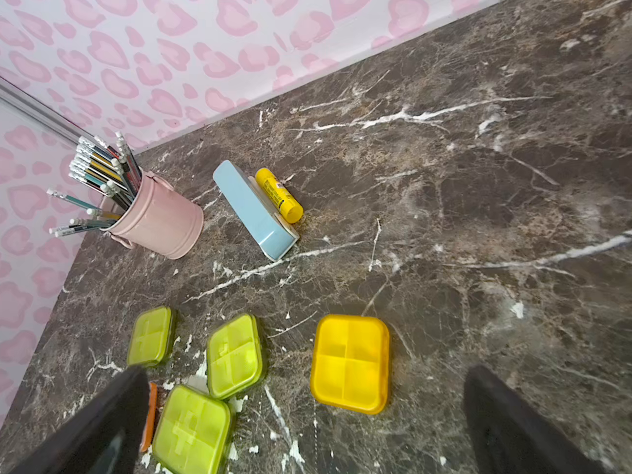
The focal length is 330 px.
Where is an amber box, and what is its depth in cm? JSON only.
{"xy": [349, 363], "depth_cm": 28.7}
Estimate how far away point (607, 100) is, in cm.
29.0
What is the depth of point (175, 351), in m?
0.435
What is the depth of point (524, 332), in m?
0.249
